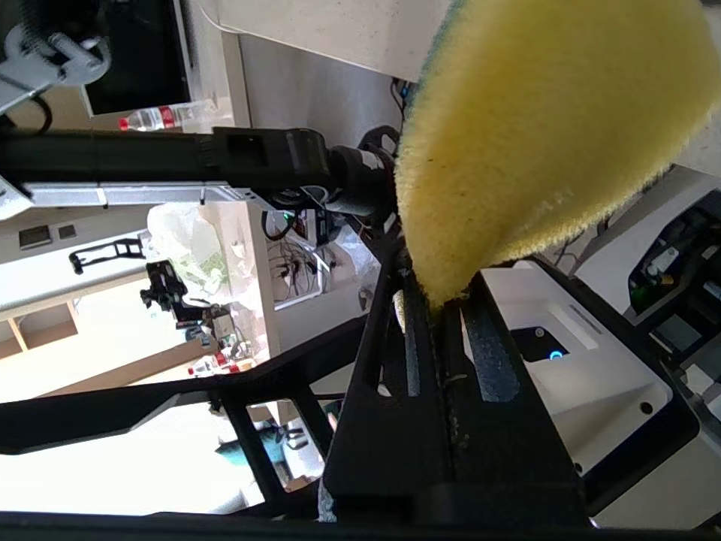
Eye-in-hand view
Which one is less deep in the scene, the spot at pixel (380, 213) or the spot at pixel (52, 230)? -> The spot at pixel (380, 213).
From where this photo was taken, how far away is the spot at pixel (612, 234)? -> 106.8cm.
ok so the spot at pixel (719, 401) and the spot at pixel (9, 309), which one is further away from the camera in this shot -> The spot at pixel (9, 309).
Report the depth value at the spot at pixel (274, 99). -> 301.0cm.
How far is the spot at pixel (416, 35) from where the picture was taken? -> 53.7cm.
